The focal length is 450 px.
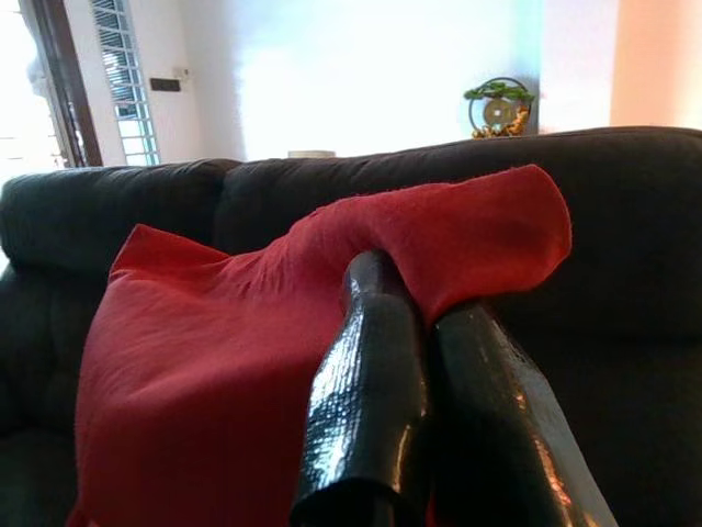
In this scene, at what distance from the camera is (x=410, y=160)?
0.55 meters

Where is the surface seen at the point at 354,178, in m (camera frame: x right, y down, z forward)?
(0.000, -0.100, 0.568)

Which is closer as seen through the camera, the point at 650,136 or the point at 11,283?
the point at 650,136

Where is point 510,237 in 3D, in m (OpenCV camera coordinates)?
(0.028, -0.003, 0.079)

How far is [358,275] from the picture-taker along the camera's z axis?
75mm

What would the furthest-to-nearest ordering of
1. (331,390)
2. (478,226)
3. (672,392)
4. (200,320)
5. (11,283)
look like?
(11,283)
(672,392)
(200,320)
(478,226)
(331,390)

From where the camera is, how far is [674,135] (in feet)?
1.45

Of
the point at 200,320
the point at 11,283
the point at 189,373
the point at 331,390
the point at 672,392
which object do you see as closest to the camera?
the point at 331,390

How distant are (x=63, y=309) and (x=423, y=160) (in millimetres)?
756

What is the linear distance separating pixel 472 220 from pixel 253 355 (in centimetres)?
5.7

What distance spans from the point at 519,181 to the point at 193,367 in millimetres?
84

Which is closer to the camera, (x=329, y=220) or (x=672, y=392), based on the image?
(x=329, y=220)

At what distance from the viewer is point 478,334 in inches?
2.44

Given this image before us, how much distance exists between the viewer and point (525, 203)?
0.08 meters

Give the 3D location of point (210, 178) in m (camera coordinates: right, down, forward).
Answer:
(-0.242, -0.131, 0.736)

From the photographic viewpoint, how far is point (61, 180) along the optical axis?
2.904ft

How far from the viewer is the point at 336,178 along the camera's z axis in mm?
582

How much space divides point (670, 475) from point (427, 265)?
47.9 centimetres

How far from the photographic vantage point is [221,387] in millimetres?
91

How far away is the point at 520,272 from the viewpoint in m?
0.08

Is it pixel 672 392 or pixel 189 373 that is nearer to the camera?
pixel 189 373

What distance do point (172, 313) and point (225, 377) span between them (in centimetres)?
6.6

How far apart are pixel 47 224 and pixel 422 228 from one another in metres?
1.01
